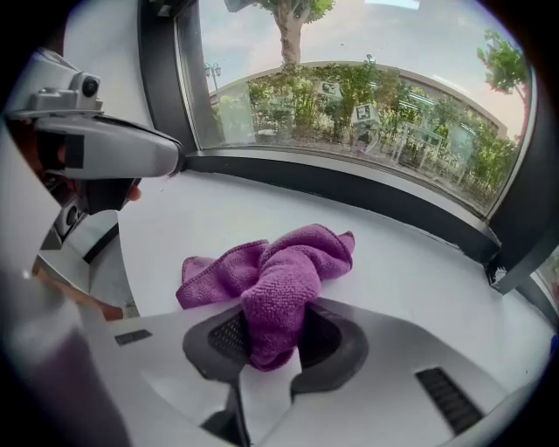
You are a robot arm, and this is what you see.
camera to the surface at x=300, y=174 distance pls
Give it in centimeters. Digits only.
21
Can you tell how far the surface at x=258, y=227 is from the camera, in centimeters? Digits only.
18
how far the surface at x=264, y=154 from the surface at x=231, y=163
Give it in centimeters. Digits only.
8
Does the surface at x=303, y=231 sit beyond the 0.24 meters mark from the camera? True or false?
False.
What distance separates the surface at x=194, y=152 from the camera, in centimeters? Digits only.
40
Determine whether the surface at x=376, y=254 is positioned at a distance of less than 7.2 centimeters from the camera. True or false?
False.
